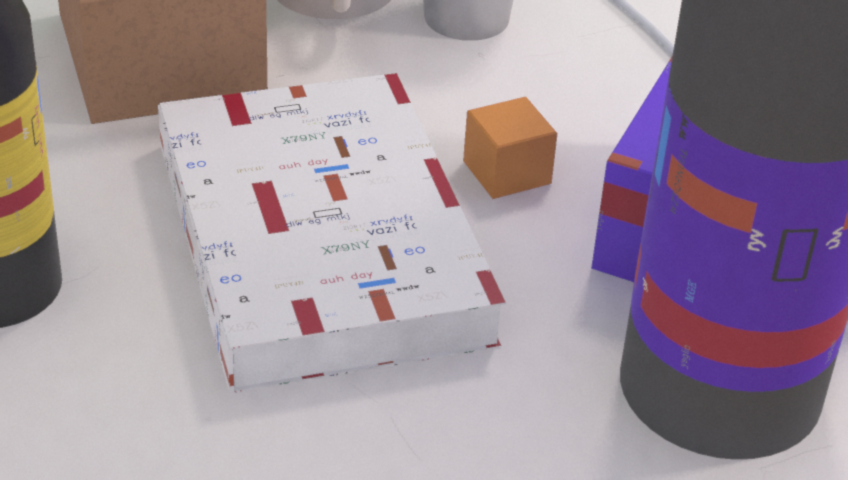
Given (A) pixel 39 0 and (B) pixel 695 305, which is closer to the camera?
(B) pixel 695 305

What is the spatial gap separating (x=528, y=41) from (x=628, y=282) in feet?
0.659

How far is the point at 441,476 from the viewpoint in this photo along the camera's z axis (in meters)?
0.691

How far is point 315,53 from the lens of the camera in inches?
36.19

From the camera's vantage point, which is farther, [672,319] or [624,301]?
[624,301]

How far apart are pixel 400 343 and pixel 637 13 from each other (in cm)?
30.8

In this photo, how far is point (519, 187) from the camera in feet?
2.729

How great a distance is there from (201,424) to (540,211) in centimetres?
21.0

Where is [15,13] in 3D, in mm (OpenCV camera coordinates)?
(-160, -89, 670)

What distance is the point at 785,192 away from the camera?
0.615 metres

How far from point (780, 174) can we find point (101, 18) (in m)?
0.365

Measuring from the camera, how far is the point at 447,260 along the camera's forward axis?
2.470 feet

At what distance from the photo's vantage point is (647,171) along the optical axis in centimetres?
74.7

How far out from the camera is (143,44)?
0.840m

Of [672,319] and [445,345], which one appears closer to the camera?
[672,319]

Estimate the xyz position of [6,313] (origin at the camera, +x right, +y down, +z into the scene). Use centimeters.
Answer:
(-18.2, 3.2, 74.2)

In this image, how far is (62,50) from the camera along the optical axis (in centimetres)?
91.1
